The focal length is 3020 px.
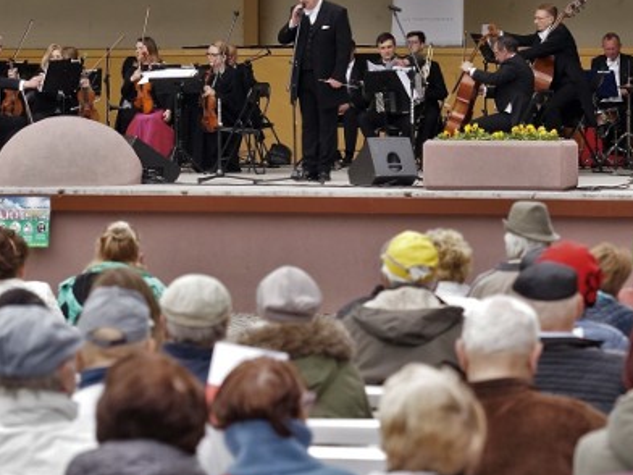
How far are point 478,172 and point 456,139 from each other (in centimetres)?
46

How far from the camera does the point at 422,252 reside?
11.4 metres

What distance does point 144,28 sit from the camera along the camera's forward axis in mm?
35071

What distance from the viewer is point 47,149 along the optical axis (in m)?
20.5

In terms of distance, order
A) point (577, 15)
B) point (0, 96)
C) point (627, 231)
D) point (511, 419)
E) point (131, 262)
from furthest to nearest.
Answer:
point (577, 15)
point (0, 96)
point (627, 231)
point (131, 262)
point (511, 419)

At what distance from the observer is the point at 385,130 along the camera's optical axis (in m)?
27.1

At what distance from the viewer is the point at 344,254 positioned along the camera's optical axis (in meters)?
19.4

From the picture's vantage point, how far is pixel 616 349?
10.3 m

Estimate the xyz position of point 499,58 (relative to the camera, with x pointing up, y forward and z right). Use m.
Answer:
(1.46, 24.78, 1.50)

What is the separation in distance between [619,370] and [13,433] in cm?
227

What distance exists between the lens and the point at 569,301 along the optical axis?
9.26 meters

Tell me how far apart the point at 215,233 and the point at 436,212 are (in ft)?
4.99

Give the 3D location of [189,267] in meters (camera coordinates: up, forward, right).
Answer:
(-0.20, 19.73, -0.83)

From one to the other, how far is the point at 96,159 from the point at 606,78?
27.6 ft

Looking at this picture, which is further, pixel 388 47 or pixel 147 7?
pixel 147 7

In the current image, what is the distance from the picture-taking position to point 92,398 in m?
8.00

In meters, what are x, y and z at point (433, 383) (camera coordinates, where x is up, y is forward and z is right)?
(-0.30, 6.28, 0.24)

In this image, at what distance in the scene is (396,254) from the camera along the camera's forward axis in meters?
11.4

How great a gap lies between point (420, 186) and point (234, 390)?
13927mm

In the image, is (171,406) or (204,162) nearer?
(171,406)

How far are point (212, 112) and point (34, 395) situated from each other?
64.8 ft

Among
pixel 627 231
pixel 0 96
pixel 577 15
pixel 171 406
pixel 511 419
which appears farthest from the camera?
pixel 577 15

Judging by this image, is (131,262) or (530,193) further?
(530,193)
